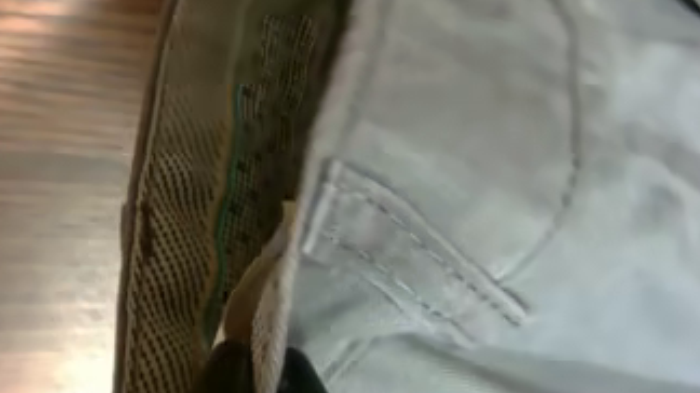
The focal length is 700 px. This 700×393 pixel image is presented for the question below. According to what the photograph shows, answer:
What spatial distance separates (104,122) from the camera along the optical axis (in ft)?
0.67

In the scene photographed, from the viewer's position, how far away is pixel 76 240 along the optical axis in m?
0.21

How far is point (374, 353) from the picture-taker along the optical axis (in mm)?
222

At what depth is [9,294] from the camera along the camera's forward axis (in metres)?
0.21

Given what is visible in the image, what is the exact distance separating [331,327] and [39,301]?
93 mm

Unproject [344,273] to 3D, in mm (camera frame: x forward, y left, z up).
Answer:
(223, 2, -23)

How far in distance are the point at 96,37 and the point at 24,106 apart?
29 mm

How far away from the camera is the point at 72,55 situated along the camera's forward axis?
0.636 ft

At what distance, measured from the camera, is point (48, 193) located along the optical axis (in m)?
0.21

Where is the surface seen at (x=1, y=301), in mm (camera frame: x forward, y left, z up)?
(212, 109, -33)

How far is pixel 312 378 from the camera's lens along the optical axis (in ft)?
0.27

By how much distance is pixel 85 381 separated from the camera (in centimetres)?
23.3

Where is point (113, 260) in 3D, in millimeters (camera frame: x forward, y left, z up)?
(221, 76, -21)

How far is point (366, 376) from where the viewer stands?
0.722 ft
